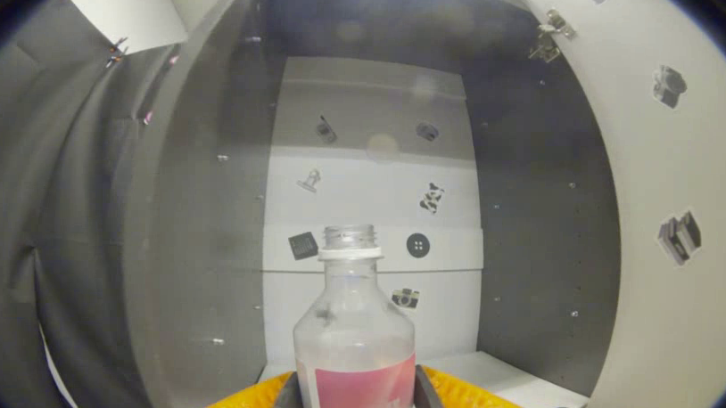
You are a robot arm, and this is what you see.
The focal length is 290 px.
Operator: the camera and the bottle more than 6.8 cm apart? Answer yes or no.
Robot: Yes
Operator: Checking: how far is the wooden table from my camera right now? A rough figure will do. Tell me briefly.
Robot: I don't see a wooden table.
